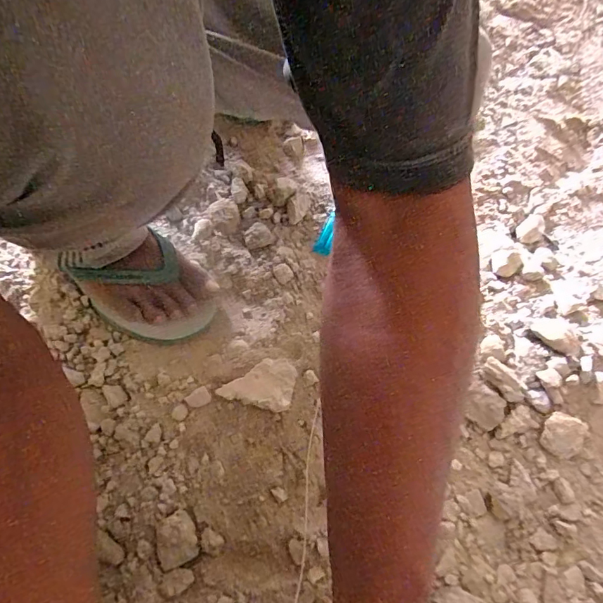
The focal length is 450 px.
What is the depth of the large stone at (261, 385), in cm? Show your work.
Endpoints: (216, 389), (294, 389)
Actual size ≈ 8.3 cm
Size in pixels = 294 − 216 = 78 px
Distance from the camera = focal length × actual size / size in pixels = 450 × 8.3 / 78 = 47.9 cm
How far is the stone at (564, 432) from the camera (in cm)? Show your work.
Endpoints: (543, 426), (584, 445)
Actual size ≈ 4.5 cm
Size in pixels = √((584 − 543)² + (445 − 426)²) = 45 px
Distance from the camera = focal length × actual size / size in pixels = 450 × 4.5 / 45 = 45.0 cm
